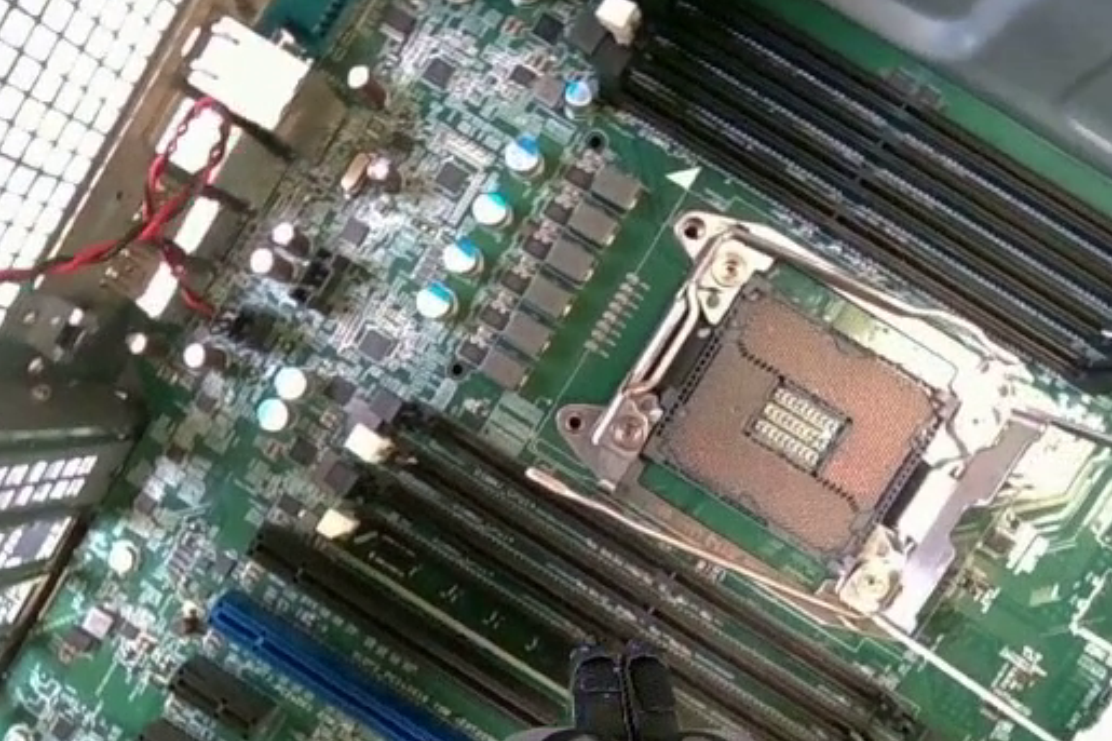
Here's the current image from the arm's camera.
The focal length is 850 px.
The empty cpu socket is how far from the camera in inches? 8.3
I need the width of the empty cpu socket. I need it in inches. 2.3
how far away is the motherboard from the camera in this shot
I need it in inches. 8.4
